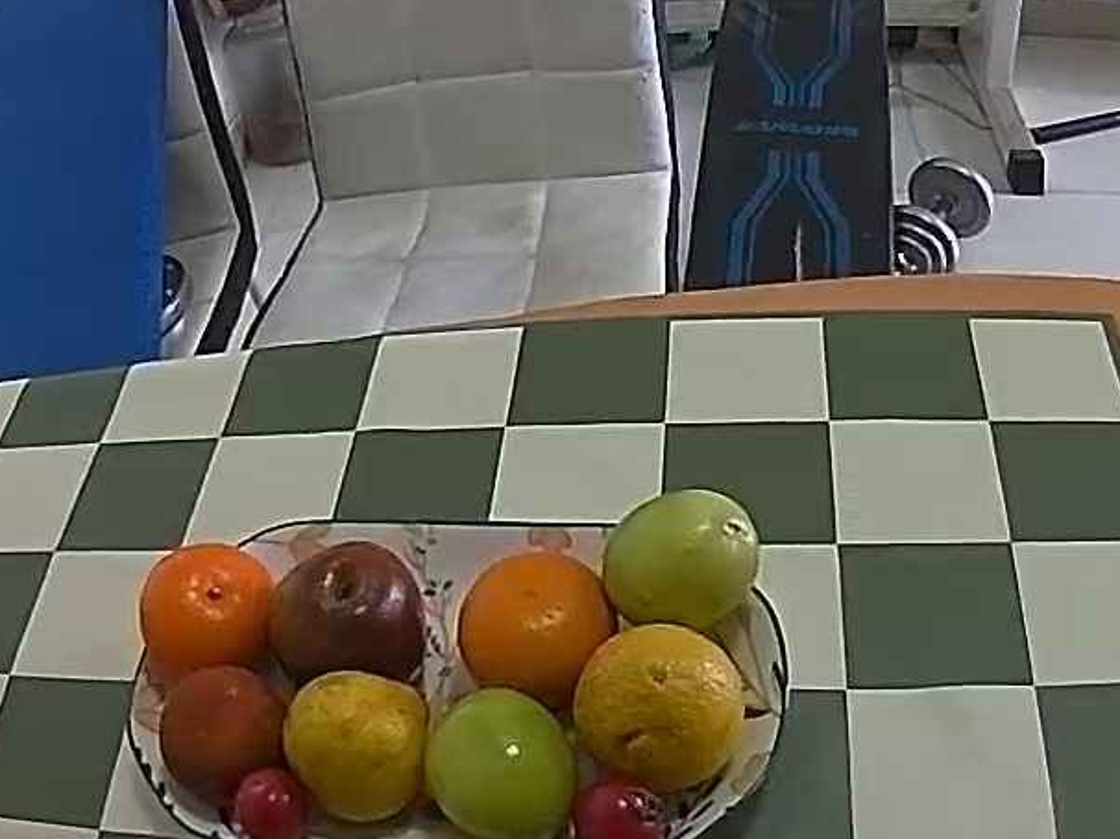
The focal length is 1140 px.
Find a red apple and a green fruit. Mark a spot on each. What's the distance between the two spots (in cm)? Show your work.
Red apple: at (623, 825), depth: about 38.6 cm
Green fruit: at (684, 559), depth: about 42.3 cm
Gap in the image plane: about 9.4 cm
Depth gap = 42.3 - 38.6 = 3.7 cm
Distance = sqrt(gap in the image plane^2 + depth gap^2) = sqrt(9.4^2 + 3.7^2) = 10.1 cm
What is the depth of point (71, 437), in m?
0.569
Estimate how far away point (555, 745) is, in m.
0.400
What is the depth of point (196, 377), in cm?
59.1
